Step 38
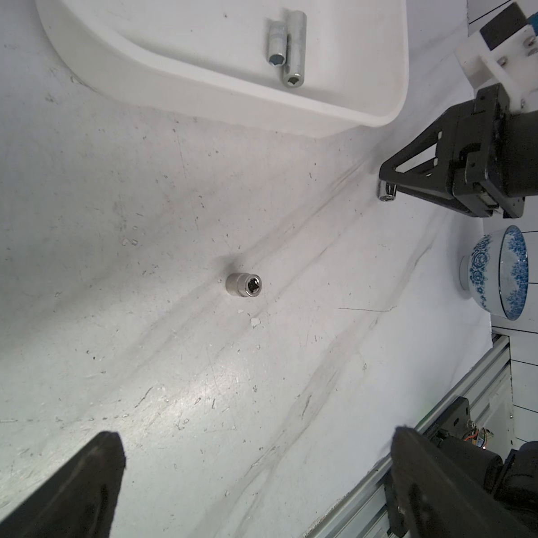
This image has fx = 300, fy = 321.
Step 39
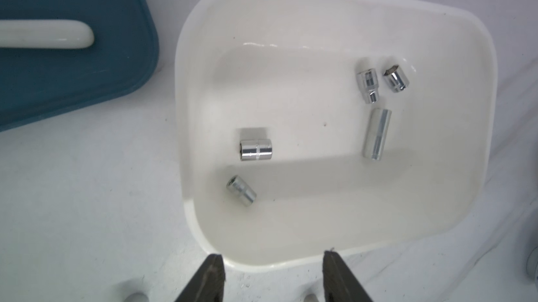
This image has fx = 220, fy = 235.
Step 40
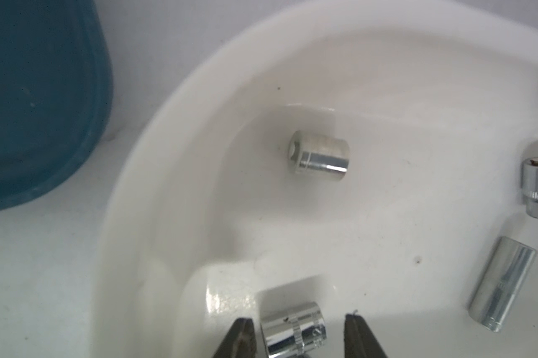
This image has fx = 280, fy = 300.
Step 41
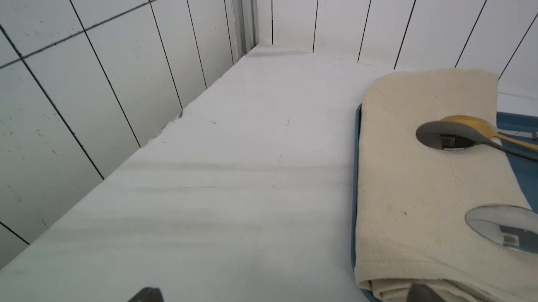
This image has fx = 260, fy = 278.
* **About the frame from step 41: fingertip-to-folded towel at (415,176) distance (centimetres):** 18.2
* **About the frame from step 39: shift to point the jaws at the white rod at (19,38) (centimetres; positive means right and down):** [-14.6, -7.8]
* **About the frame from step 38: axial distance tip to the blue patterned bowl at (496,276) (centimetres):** 27.5
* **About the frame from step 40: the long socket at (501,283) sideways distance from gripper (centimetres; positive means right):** +11.6
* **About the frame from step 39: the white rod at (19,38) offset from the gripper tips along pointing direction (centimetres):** 7.8
